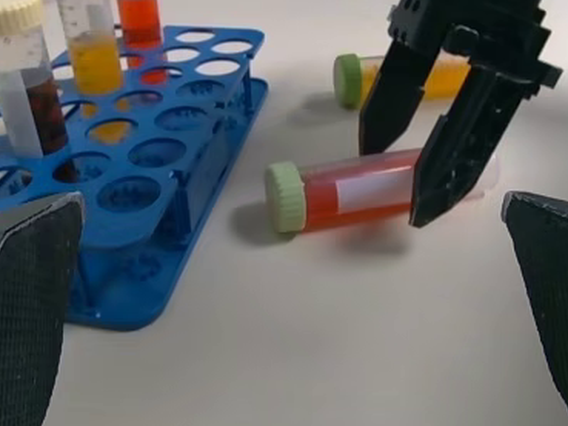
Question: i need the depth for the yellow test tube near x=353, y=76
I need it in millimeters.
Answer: I'd estimate 408 mm.

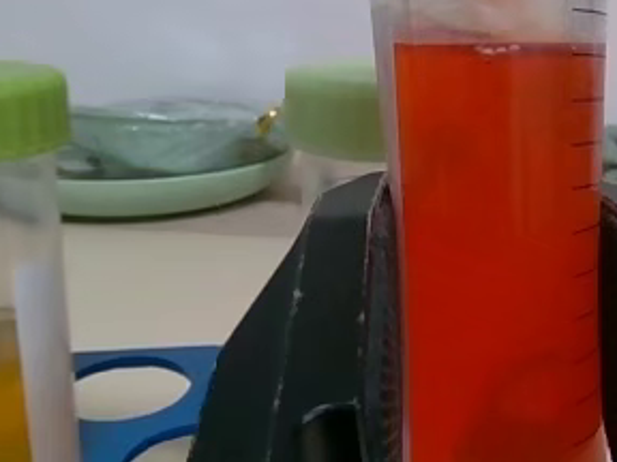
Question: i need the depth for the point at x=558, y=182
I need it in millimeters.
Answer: I'd estimate 82 mm.

